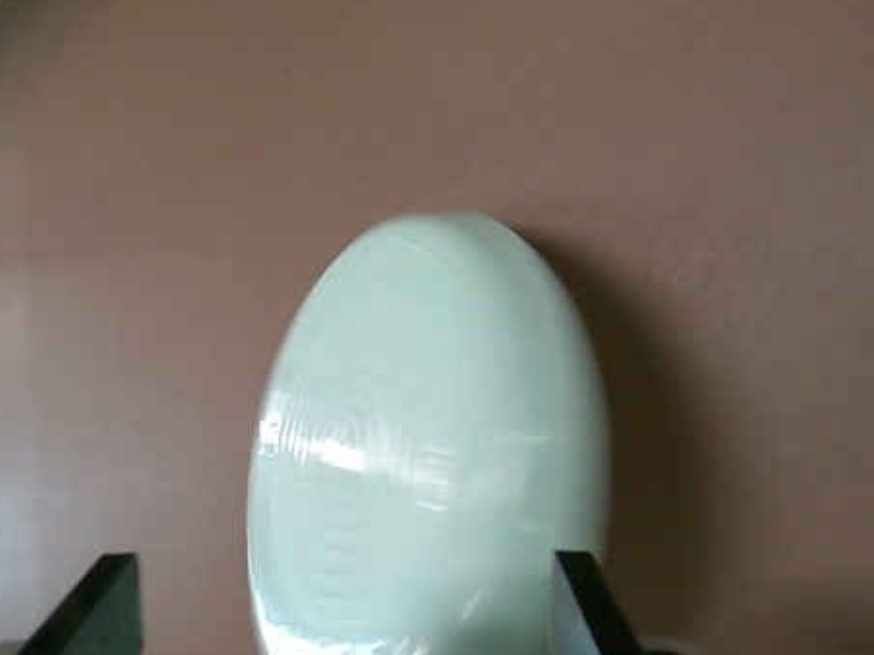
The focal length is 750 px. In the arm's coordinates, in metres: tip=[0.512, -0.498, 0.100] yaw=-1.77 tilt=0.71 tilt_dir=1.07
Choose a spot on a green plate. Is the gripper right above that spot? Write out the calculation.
Green plate: at (425, 475)
Where the gripper would land: (508, 519)
Error right in the picture ≈ -0.033 m
Error up in the picture ≈ 0.010 m
Picture right, in the arm's axes = (cos(yaw), sin(yaw)) = (cos(-1.77), sin(-1.77)) = (-0.198, -0.980)
Picture up, in the arm's axes = (-sin(yaw), cos(yaw)) = (0.980, -0.198)
Move = error right × picture right + error up × picture up = -0.033 × (-0.198, -0.980) + 0.010 × (0.980, -0.198) = (0.016, 0.030) m
Target = tip + move = (0.512, -0.498) + (0.016, 0.030) = (0.528, -0.468) m
Length of the move = √(0.016² + 0.030²) = 0.034 m
Lined up (within 0.02 m)? 0.034 ≥ 0.02, so no
